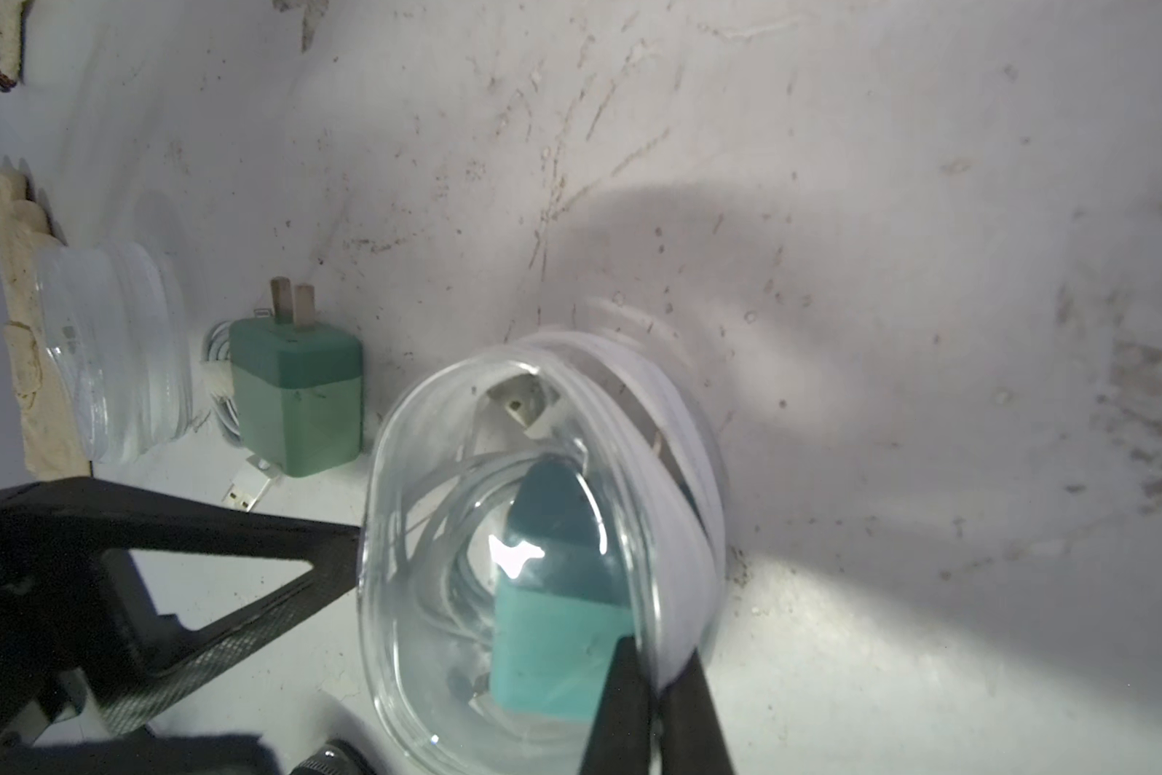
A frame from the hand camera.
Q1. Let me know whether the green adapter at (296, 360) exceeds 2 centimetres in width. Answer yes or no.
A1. yes

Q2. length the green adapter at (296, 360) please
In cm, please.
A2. 6.4 centimetres

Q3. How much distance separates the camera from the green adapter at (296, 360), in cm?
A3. 16.1 centimetres

